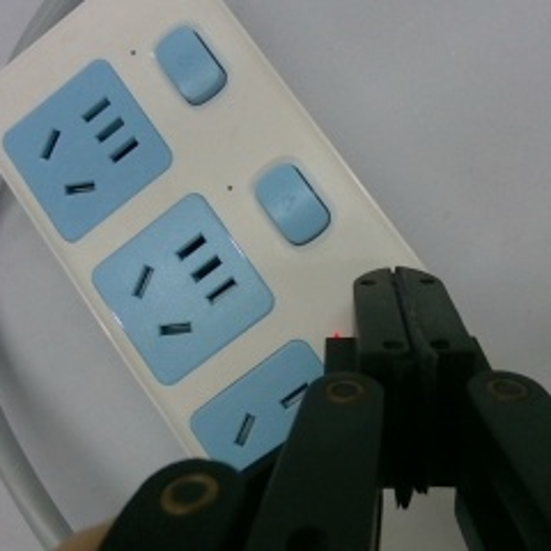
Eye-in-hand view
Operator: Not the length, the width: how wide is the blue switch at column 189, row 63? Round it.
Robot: 0.01 m
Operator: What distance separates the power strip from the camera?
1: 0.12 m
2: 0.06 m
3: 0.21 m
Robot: 1
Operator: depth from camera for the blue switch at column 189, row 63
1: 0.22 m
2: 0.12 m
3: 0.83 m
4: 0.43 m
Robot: 2
